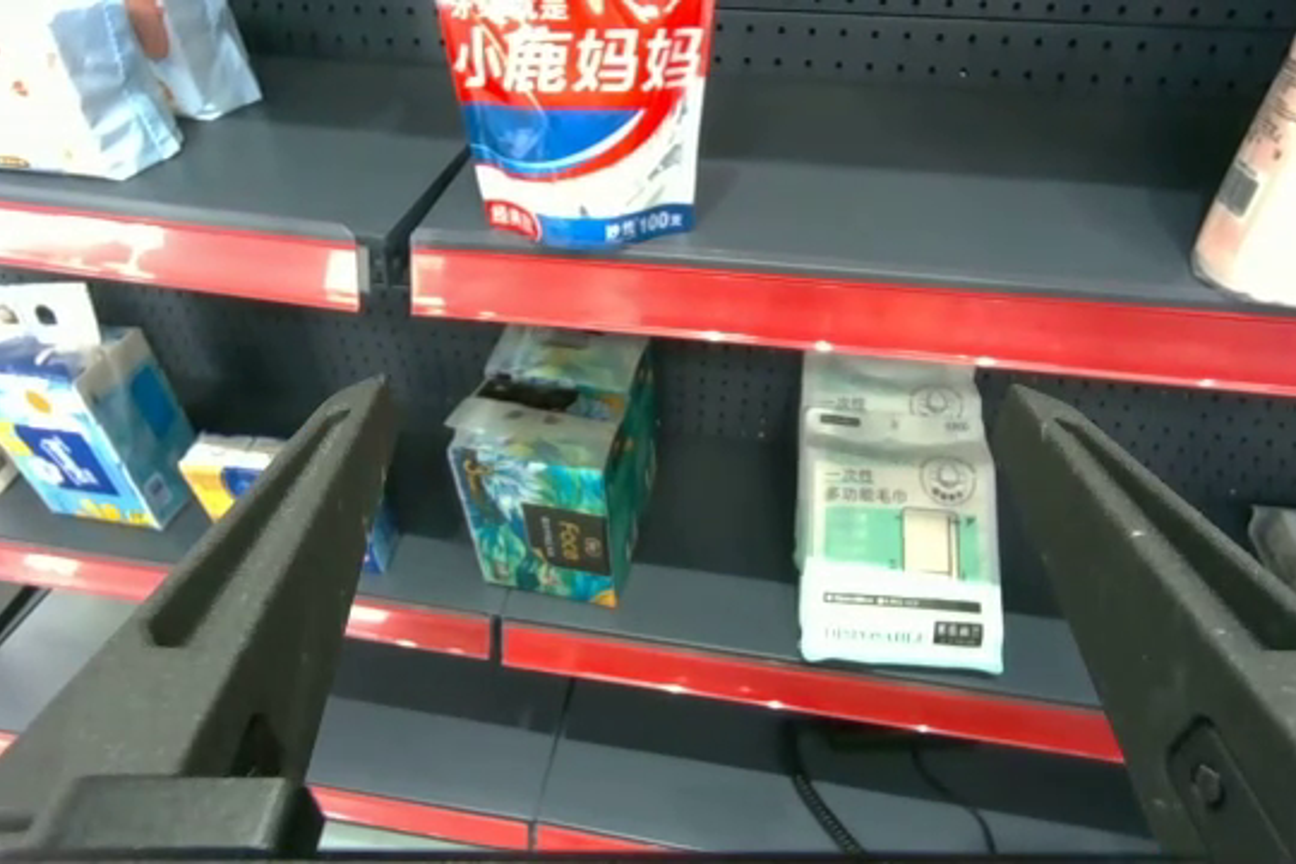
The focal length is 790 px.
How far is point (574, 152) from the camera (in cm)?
42.0
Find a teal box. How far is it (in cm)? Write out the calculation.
Position in the image: (75, 406)
Endpoints: (30, 336), (167, 518)
Size in the image = √((167 - 30)² + (518 - 336)²) = 228 px
Actual size ≈ 20.3 cm
Depth = focal length × actual size / size in the image = 790 × 20.3 / 228 = 70.3 cm
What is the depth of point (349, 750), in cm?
97.6
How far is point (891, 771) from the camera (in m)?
0.99
